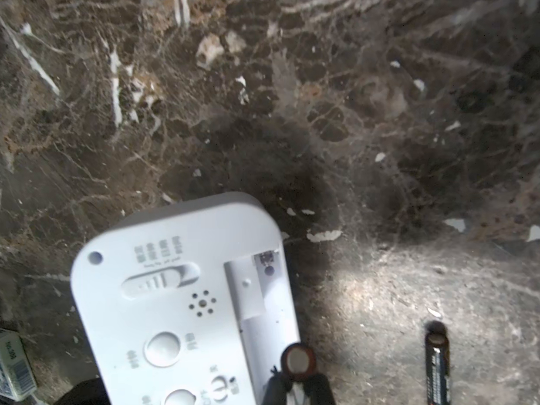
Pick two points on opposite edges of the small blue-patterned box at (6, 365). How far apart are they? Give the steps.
True size ≈ 7.4 cm
Endpoints: (4, 397), (10, 330)
Size in pixels = sqrt((10 - 4)^2 + (397 - 330)^2) = 67 px
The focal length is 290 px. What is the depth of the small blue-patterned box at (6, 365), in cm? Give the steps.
Distance from the camera = focal length * true size / size in pixels = 290 * 7.4 / 67 = 32.0 cm
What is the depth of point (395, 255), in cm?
13.5
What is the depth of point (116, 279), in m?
0.098
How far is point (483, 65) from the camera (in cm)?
10.6
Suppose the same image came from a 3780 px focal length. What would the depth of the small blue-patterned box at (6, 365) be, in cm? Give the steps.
Distance from the camera = focal length * true size / size in pixels = 3780 * 7.4 / 67 = 417.5 cm
